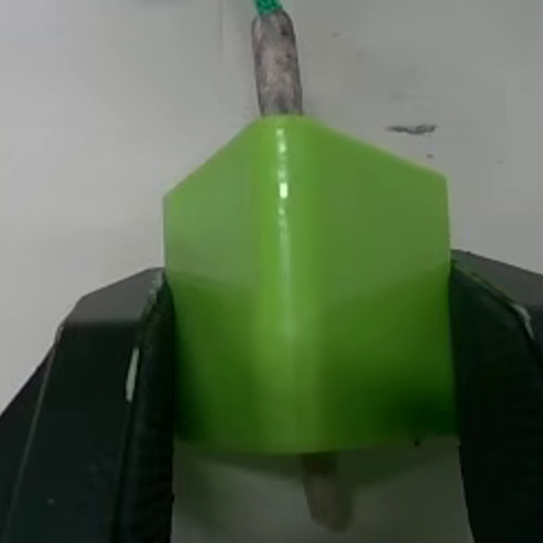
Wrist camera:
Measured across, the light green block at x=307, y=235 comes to 0.03 metres.
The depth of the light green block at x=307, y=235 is 0.08 metres.
